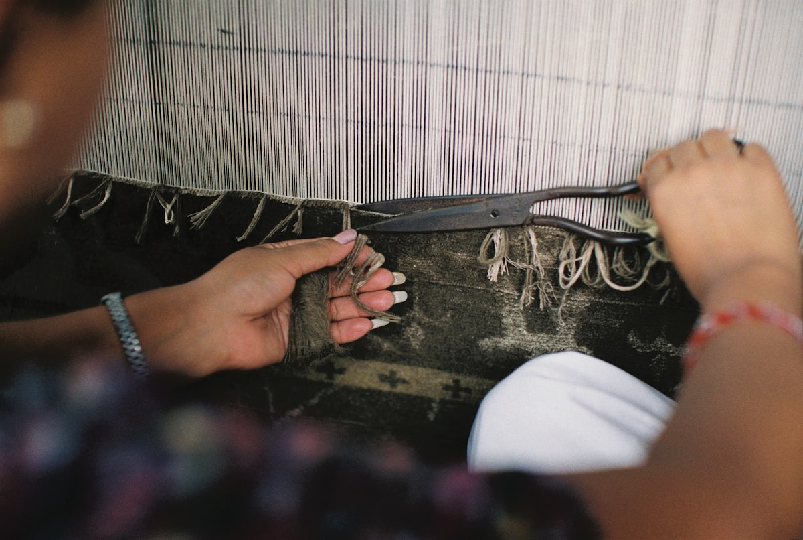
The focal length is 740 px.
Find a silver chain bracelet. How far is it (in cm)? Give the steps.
Pixel: (126, 334)
Edge pixels: (110, 293), (144, 380)
Size in the image = √((144 - 110)² + (380 - 293)²) = 93 px
Actual size ≈ 6.0 cm
Distance from the camera = focal length · actual size / size in the image = 740 · 6.0 / 93 = 47.7 cm
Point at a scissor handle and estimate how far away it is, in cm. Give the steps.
Pixel: (591, 230)
Edge pixels: (527, 218), (653, 240)
Size in the image = √((653 - 527)² + (240 - 218)²) = 128 px
Actual size ≈ 8.1 cm
Distance from the camera = focal length · actual size / size in the image = 740 · 8.1 / 128 = 46.8 cm
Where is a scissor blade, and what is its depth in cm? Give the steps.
Pixel: (456, 217)
Edge pixels: (361, 228), (528, 209)
Size in the image = √((528 - 361)² + (228 - 209)²) = 168 px
Actual size ≈ 10.9 cm
Distance from the camera = focal length · actual size / size in the image = 740 · 10.9 / 168 = 48.0 cm
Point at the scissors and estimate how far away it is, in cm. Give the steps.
Pixel: (498, 213)
Edge pixels: (357, 208), (653, 237)
Size in the image = √((653 - 357)² + (237 - 208)²) = 297 px
Actual size ≈ 19.3 cm
Distance from the camera = focal length · actual size / size in the image = 740 · 19.3 / 297 = 48.1 cm
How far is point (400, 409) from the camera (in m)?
0.596
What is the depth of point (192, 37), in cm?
49.5
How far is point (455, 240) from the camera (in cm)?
51.5
